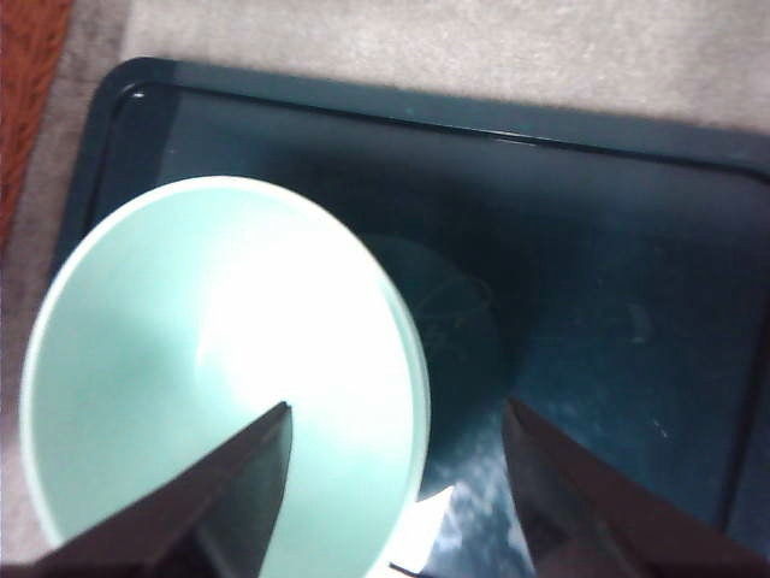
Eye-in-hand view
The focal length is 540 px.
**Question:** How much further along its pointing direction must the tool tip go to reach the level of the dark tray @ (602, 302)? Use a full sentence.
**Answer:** In the gripper's forward direction, the gap from the tips to the dark tray @ (602, 302) measures 1.8 in.

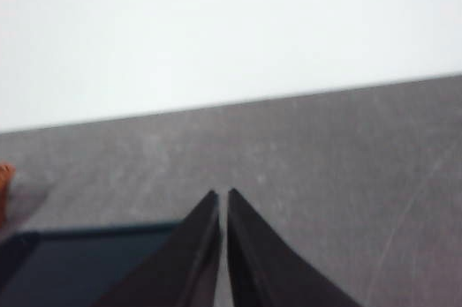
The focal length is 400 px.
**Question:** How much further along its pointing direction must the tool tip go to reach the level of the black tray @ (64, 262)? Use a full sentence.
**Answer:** In the gripper's forward direction, the gap from the tips to the black tray @ (64, 262) measures 9.3 in.

